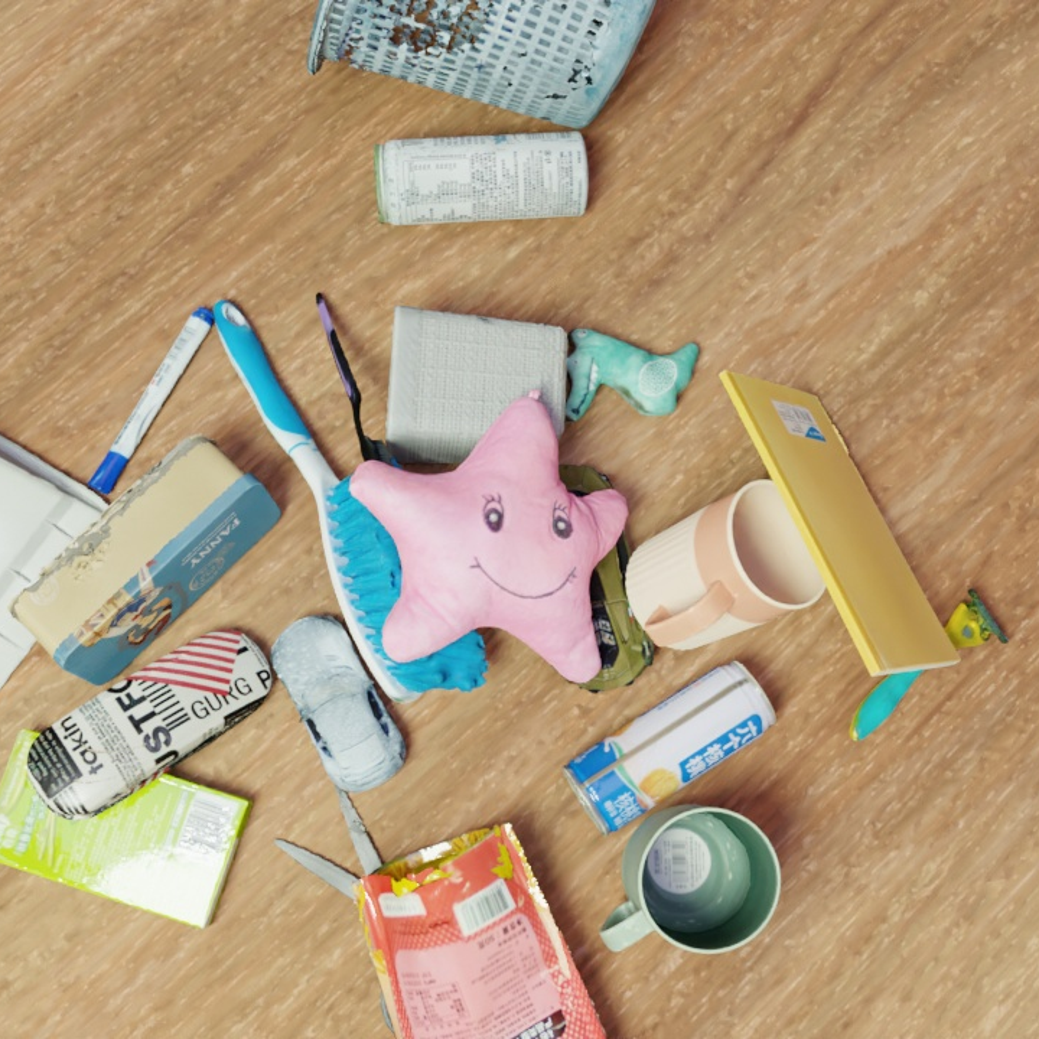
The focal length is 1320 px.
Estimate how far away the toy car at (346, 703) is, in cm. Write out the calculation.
Edge pixels: (297, 620), (380, 785)
Actual size ≈ 12.1 cm
Size in the image = √((380 − 297)² + (785 − 620)²) = 185 px
Distance = focal length × actual size ÷ size in the image = 1320 × 12.1 ÷ 185 = 86.3 cm
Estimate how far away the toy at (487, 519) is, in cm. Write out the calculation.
Edge pixels: (535, 391), (537, 654)
Actual size ≈ 16.1 cm
Size in the image = √((537 − 535)² + (654 − 391)²) = 263 px
Distance = focal length × actual size ÷ size in the image = 1320 × 16.1 ÷ 263 = 80.8 cm
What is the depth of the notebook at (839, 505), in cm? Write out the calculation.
Edge pixels: (760, 378), (918, 671)
Actual size ≈ 21.0 cm
Size in the image = √((918 − 760)² + (671 − 378)²) = 333 px
Distance = focal length × actual size ÷ size in the image = 1320 × 21.0 ÷ 333 = 83.2 cm
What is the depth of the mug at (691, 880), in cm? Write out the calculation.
Edge pixels: (622, 879), (781, 879)
Actual size ≈ 9.8 cm
Size in the image = 781 − 622 = 159 px
Distance = focal length × actual size ÷ size in the image = 1320 × 9.8 ÷ 159 = 81.4 cm
